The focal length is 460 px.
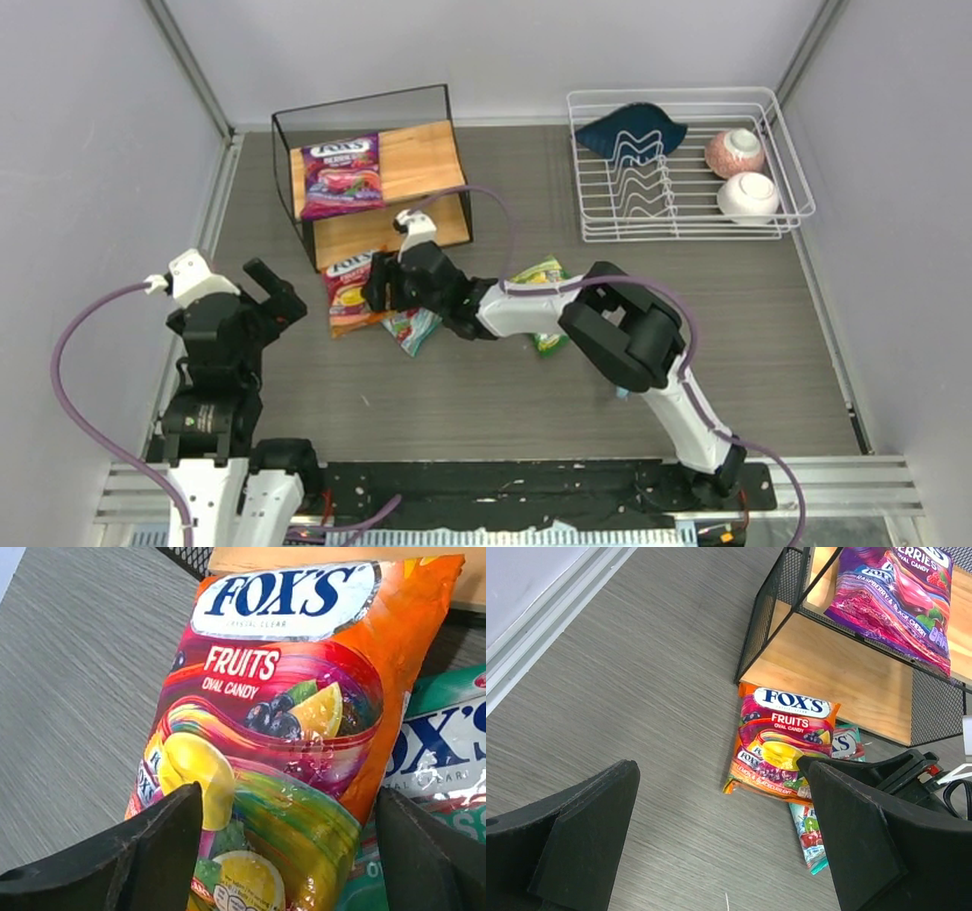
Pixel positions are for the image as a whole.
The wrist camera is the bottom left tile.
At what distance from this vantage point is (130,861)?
88mm

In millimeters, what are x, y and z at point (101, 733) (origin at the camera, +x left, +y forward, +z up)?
(81, 277, -3)

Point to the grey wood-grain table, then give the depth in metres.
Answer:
[48, 697], 0.317 metres

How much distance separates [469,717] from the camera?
0.13 meters

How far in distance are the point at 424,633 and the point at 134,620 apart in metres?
0.19

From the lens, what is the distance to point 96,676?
0.29 meters

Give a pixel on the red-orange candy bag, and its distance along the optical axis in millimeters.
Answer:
(280, 697), 144 millimeters

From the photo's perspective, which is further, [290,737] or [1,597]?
[1,597]

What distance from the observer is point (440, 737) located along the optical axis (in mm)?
135

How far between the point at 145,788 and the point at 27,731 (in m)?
0.17

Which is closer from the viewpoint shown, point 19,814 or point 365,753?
point 365,753

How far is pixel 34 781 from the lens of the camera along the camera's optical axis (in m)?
0.31

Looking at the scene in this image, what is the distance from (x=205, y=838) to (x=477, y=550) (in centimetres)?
13.8

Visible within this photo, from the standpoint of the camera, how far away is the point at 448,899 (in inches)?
2.89

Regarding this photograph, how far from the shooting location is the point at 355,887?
14.1cm

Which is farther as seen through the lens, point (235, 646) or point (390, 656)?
point (235, 646)

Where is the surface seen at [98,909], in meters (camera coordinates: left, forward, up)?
(0.023, 0.074, -0.029)

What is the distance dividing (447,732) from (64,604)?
279 millimetres

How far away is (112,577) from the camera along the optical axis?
0.30m
